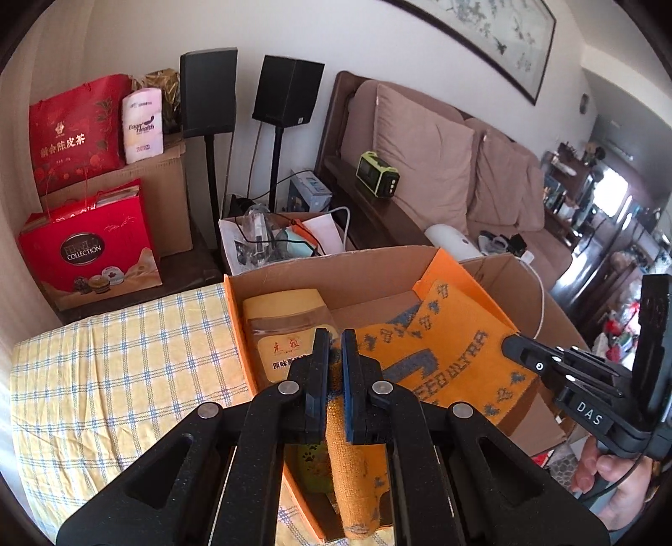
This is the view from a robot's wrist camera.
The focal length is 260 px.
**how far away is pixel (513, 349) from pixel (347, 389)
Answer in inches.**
approximately 5.9 inches

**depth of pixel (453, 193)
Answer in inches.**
approximately 37.2 inches

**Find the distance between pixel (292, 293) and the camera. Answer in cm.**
approximately 27.4 centimeters

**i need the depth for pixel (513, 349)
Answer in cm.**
approximately 15.5 centimeters

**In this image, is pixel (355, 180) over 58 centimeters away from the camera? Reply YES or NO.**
YES

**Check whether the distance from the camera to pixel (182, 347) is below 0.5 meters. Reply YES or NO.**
YES

